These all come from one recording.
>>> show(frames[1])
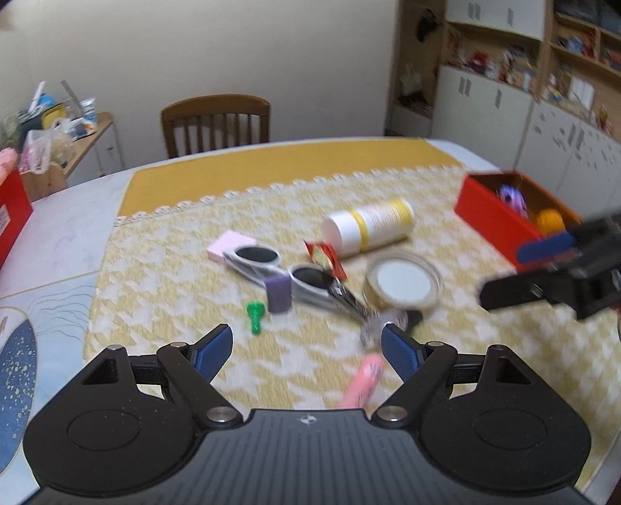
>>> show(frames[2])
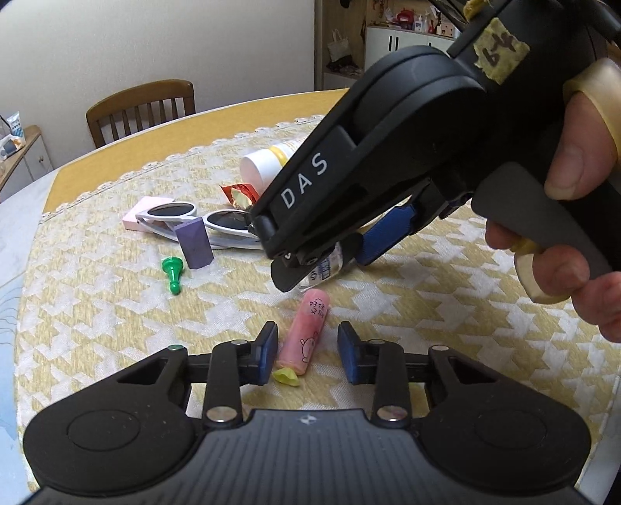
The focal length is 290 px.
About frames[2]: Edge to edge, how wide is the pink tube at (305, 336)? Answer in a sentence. The pink tube at (305, 336) has a width of 0.7 inches.
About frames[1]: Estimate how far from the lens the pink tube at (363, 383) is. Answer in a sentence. The image puts the pink tube at (363, 383) at a depth of 7.4 inches.
